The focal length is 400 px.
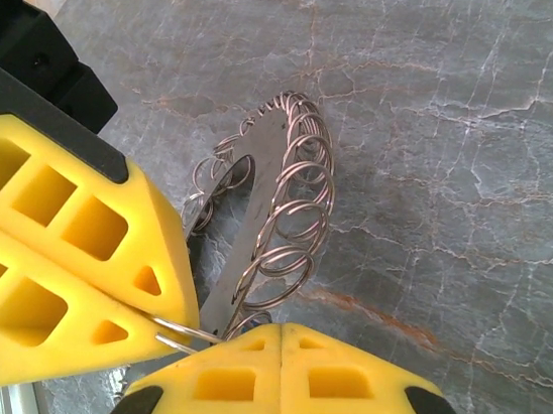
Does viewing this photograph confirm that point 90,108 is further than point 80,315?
Yes

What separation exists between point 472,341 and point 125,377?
0.176 metres

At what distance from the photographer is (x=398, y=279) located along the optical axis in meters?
0.150

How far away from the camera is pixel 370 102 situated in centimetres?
18.3

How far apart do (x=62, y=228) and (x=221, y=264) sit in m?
0.128

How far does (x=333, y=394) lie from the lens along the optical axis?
0.073 meters

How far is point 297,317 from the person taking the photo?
16.9 cm

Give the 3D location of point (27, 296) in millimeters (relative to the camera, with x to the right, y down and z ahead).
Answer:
(-48, 17, 77)

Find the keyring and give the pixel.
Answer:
(296, 183)

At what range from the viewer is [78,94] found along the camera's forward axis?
12.8 centimetres

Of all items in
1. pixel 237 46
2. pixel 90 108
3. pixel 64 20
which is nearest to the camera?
pixel 90 108

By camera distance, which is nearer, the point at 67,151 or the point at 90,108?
the point at 67,151

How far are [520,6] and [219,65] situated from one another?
173mm

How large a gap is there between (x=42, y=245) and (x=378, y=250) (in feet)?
0.392

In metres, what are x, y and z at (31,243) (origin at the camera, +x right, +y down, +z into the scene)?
(-0.047, 0.007, 0.076)

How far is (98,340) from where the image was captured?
78mm

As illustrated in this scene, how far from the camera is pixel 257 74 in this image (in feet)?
0.773

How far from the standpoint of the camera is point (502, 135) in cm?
14.5
